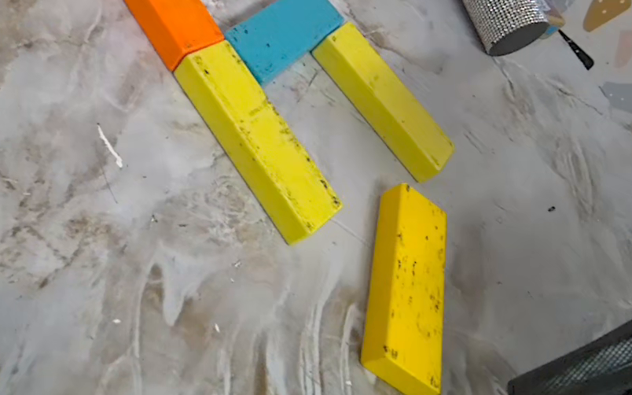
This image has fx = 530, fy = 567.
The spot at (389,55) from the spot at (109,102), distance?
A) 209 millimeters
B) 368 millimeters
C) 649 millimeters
A
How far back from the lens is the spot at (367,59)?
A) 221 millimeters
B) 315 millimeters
B
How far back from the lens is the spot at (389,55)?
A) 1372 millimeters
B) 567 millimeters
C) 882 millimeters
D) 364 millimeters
D
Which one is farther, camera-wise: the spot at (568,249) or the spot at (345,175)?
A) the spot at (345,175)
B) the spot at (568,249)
B
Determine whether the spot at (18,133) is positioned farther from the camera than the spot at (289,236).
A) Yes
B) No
B
